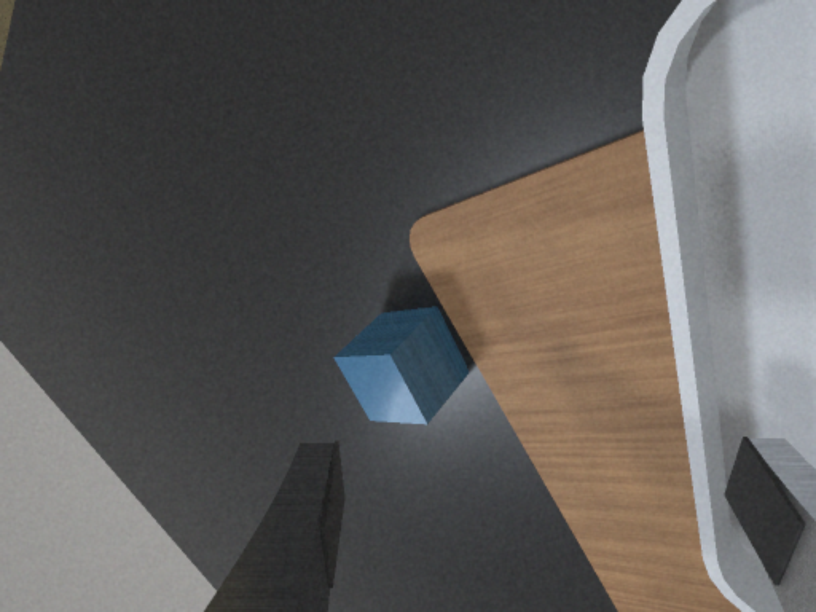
Input: How much should the hand move up or down, in its own frame, to line up with pixel (x=509, y=477)? Measure in millimetres.
Output: Roughly 148 mm down.
Input: depth from camera for the block
Measure in millimetres.
Output: Its depth is about 254 mm.
Input: Is the tool tip left of the block?
Output: Nope.
